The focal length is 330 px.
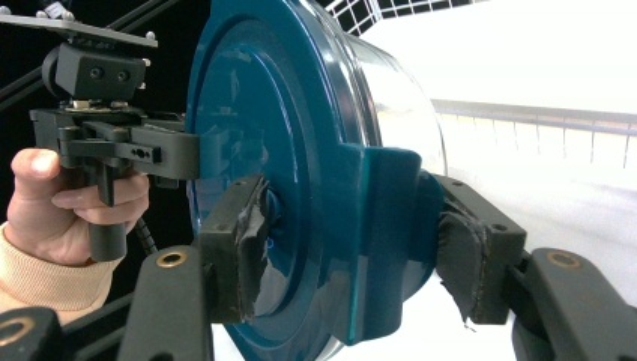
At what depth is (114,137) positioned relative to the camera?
17.5 centimetres

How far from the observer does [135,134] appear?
17.5cm

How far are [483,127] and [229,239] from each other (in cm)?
48.4

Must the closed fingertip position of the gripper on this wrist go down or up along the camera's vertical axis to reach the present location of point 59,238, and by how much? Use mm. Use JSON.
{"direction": "down", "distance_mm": 38}

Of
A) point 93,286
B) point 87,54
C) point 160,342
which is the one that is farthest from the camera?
point 93,286

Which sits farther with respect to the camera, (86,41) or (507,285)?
(86,41)

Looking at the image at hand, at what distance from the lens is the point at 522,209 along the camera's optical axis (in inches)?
13.81

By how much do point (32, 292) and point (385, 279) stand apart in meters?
0.320

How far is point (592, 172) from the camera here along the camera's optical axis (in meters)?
0.343

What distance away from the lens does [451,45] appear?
2.293ft

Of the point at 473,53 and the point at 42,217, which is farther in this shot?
the point at 473,53

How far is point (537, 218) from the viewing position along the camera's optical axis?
336 mm

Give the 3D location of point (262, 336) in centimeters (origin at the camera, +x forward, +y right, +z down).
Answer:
(15.2, -2.6, 7.3)

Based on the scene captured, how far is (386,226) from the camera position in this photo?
0.074 m

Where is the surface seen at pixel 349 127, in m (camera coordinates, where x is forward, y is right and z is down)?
(0.077, 0.007, -0.013)

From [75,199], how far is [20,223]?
0.051 meters

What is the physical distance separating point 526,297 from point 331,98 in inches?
2.34

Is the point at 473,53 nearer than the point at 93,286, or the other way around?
the point at 93,286

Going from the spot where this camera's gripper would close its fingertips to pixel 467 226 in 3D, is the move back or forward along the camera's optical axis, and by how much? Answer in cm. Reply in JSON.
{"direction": "back", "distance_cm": 3.7}

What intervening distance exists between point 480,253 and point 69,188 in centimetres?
26.3

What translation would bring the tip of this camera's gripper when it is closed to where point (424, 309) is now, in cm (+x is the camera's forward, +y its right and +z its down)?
(22.3, 10.1, 12.6)

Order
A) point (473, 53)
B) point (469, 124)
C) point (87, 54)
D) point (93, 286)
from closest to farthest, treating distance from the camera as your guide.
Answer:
1. point (87, 54)
2. point (93, 286)
3. point (469, 124)
4. point (473, 53)

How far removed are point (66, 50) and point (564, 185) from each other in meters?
0.459

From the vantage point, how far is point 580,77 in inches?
18.25

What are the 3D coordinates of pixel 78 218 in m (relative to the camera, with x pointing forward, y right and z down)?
(0.248, -0.183, 0.030)

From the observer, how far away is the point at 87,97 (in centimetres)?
22.4

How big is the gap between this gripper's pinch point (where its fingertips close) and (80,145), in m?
0.151
